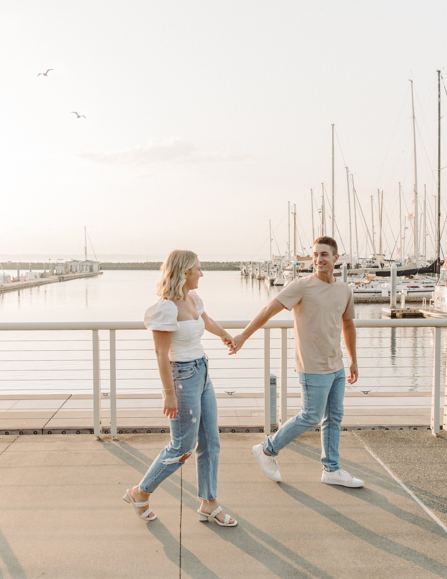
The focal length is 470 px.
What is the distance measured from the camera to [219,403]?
191 inches

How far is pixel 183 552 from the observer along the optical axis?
7.75 feet

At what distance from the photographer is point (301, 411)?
3092 millimetres

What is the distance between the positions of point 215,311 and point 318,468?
29.6 m

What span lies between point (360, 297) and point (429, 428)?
36.5 metres

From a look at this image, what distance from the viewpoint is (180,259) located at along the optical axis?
2523 mm

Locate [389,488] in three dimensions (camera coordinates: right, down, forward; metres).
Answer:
(1.06, 1.27, 3.02)

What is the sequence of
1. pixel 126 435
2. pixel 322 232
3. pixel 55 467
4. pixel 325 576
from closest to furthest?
pixel 325 576, pixel 55 467, pixel 126 435, pixel 322 232

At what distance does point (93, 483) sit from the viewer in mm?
3074

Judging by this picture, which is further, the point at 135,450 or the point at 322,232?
the point at 322,232

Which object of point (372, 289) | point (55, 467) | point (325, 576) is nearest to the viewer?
point (325, 576)

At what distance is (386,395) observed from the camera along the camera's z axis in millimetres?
5453

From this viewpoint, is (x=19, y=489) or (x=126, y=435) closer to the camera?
(x=19, y=489)

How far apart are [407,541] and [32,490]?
2.22 metres

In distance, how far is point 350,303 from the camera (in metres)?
3.15

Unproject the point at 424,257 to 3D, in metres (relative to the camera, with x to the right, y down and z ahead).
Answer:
(21.12, -3.41, 49.66)

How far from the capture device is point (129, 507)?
9.19 ft

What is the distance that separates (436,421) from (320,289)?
5.94ft

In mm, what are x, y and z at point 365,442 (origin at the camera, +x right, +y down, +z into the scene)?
(1134, 1213, 3760)

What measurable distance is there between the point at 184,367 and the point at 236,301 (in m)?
40.2

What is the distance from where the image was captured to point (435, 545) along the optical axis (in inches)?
94.2

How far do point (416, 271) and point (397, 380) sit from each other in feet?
82.4

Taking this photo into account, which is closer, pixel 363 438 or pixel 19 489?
pixel 19 489
